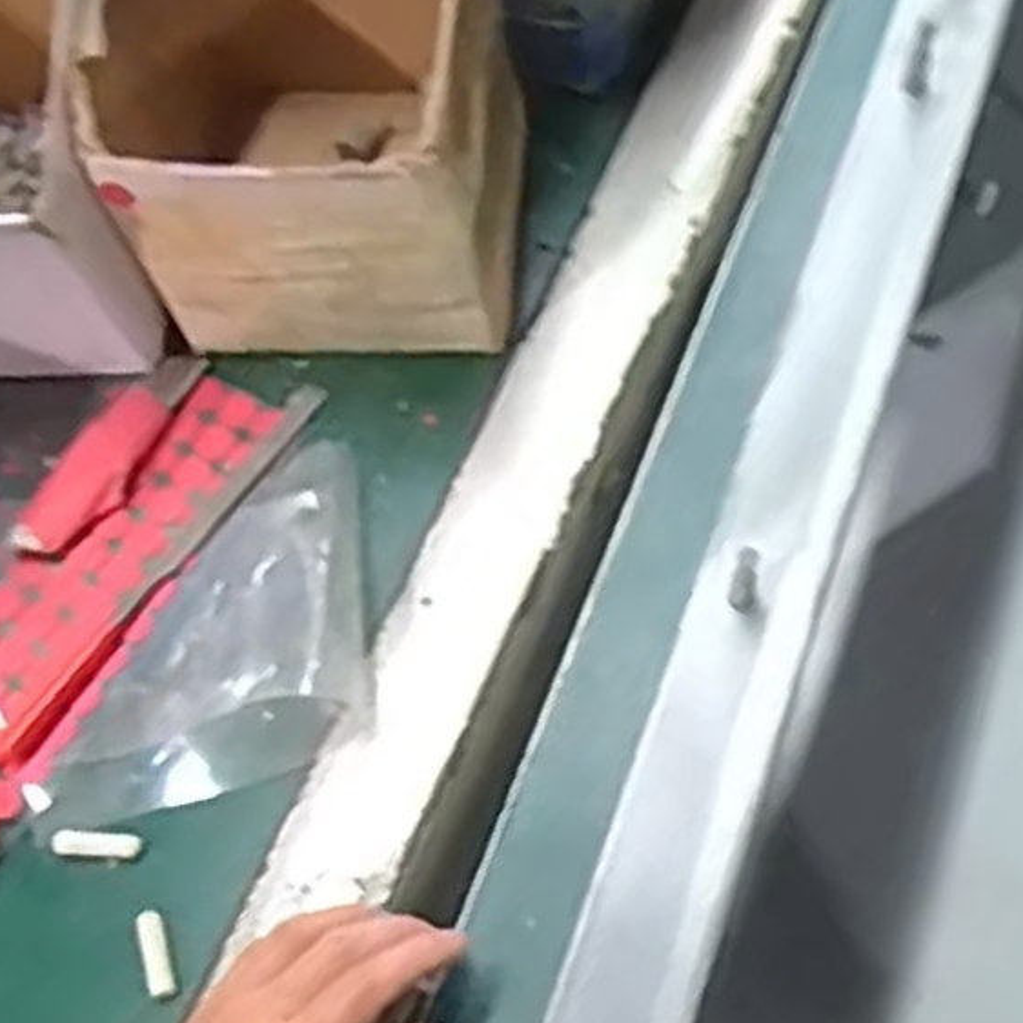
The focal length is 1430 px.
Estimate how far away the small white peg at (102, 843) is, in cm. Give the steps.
Edge pixels: (49, 842), (143, 849)
True span ≈ 3.3 cm
Apparent span = √((143 - 49)² + (849 - 842)²) = 94 px
Distance = focal length × true span / apparent span = 1430 × 3.3 / 94 = 50.2 cm
